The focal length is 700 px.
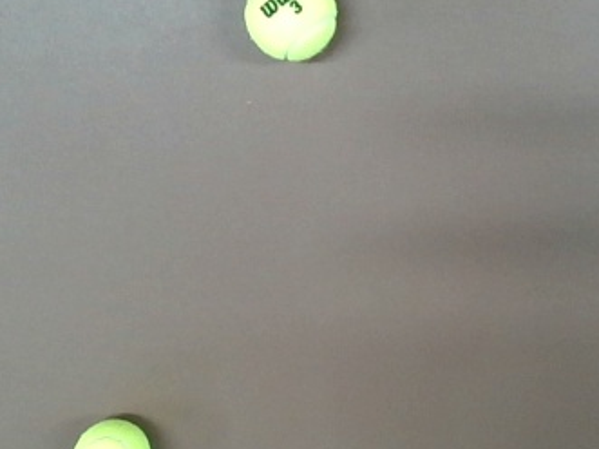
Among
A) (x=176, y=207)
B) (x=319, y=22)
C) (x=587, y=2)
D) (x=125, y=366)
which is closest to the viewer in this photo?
(x=319, y=22)

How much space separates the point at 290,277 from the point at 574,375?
0.915ft

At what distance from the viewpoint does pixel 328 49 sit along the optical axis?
57.3 centimetres

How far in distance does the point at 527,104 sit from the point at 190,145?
0.931 feet

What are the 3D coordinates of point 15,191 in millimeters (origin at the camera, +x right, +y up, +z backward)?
(-243, 28, -621)

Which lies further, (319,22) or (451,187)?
(451,187)

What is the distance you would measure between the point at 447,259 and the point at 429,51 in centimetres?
17.9

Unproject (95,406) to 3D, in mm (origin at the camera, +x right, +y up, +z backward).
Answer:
(-191, -171, -671)

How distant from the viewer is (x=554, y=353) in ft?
2.06

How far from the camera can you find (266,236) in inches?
24.28

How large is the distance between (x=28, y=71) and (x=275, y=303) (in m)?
0.28

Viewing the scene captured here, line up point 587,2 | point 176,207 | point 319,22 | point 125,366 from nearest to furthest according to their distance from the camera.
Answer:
point 319,22, point 587,2, point 176,207, point 125,366

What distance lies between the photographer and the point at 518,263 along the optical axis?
1.994 feet

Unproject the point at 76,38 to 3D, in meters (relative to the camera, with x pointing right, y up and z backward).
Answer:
(-0.179, 0.150, -0.584)

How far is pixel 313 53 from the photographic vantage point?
21.10 inches

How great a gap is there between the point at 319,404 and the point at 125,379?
181 millimetres

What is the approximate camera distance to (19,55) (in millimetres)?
591

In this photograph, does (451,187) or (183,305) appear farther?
(183,305)

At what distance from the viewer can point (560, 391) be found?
637 mm

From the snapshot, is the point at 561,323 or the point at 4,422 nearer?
the point at 561,323

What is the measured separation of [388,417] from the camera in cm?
65.4

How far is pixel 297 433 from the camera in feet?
2.18

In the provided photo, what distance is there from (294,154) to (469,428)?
307 millimetres
